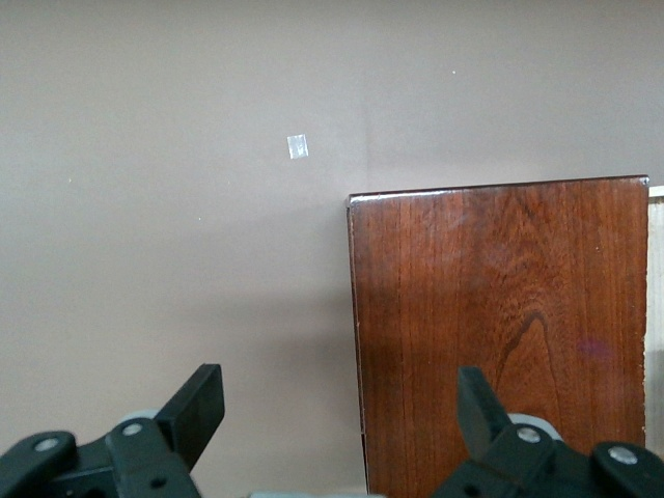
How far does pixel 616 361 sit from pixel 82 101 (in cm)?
68.1

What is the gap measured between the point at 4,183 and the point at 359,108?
490 mm

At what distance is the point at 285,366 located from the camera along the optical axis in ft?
1.864

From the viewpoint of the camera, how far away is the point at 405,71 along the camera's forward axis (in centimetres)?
52.8

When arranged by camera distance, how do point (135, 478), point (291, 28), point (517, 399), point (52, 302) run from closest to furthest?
point (135, 478) → point (517, 399) → point (291, 28) → point (52, 302)

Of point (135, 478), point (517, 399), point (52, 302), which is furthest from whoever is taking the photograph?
point (52, 302)

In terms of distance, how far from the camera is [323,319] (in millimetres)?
562

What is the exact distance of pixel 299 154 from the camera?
538mm

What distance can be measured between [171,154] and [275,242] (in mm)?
182

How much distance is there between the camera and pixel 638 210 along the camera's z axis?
342 millimetres

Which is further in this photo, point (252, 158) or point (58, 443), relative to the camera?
point (252, 158)

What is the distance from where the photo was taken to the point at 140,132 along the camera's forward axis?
0.533 metres

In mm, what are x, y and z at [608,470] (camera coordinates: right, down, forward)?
(61, 48, 89)

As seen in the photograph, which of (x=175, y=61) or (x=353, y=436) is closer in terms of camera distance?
(x=175, y=61)

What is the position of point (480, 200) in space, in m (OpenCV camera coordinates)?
(0.123, -0.045, 0.339)

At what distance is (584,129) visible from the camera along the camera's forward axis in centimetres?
53.8

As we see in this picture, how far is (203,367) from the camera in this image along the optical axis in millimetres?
150

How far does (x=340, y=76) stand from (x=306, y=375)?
0.411 m

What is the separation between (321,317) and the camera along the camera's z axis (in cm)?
56.2

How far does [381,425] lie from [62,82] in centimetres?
57.7

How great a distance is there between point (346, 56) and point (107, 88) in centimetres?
31.8

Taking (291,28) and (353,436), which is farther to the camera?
(353,436)

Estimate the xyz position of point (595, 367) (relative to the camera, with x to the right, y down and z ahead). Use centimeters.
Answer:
(23.2, 10.2, 35.6)
